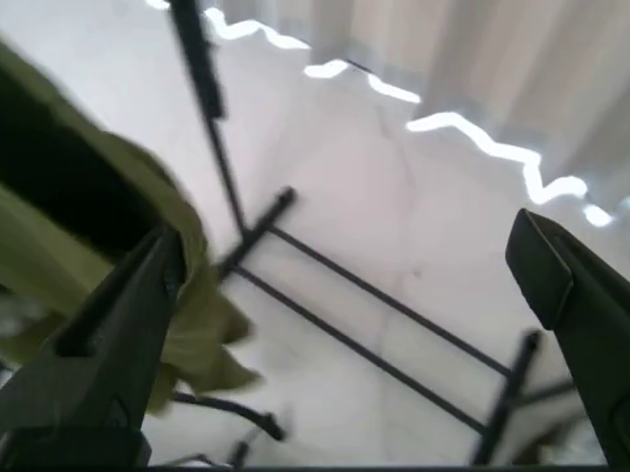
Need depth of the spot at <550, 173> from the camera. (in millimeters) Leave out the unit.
1179

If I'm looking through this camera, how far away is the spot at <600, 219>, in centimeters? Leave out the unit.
116.5

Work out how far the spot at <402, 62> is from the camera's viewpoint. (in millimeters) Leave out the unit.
1286

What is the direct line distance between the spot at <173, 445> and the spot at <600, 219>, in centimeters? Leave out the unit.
123.2

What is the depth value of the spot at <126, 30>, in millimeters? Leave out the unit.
1544

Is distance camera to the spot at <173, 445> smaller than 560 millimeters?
no

